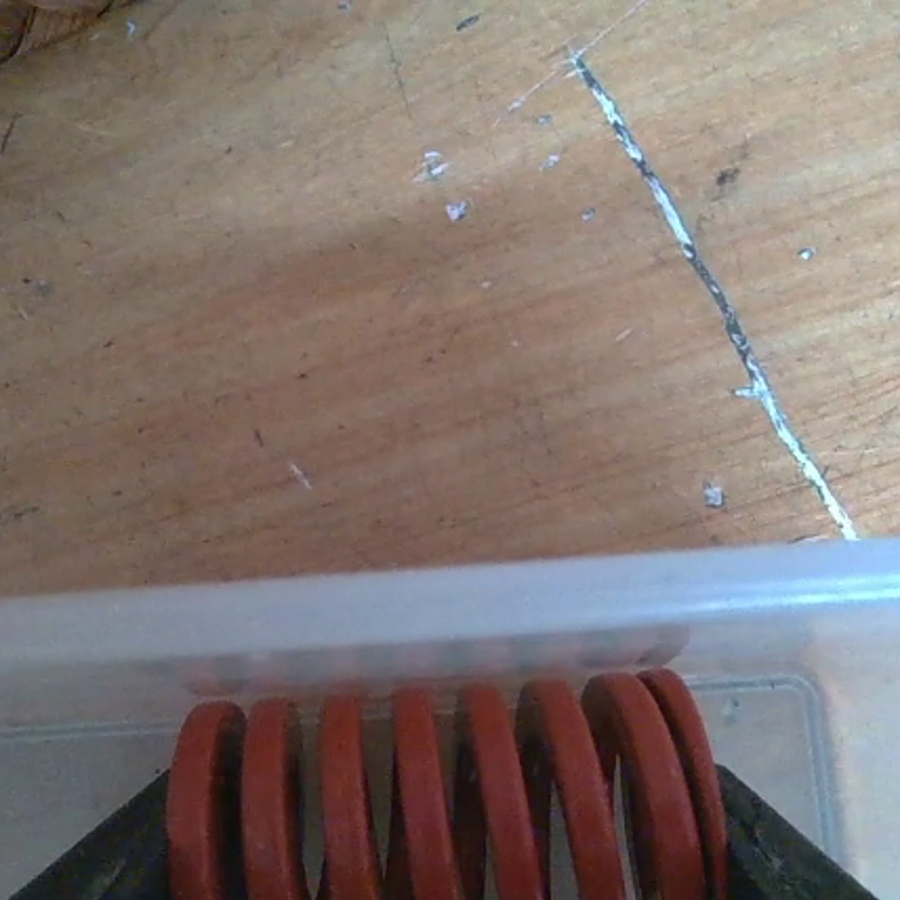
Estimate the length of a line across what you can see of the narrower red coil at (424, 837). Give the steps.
Real span: about 4.9 cm
Edge pixels: (170, 855), (722, 817)
Apparent span = sqrt((722 - 170)^2 + (855 - 817)^2) = 553 px
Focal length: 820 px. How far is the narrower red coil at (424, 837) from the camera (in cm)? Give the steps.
Depth = focal length * real span / apparent span = 820 * 4.9 / 553 = 7.3 cm
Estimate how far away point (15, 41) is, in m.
0.110
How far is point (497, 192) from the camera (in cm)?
11.7
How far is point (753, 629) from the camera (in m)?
0.108
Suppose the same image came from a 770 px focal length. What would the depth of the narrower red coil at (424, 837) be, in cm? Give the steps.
Depth = focal length * real span / apparent span = 770 * 4.9 / 553 = 6.8 cm
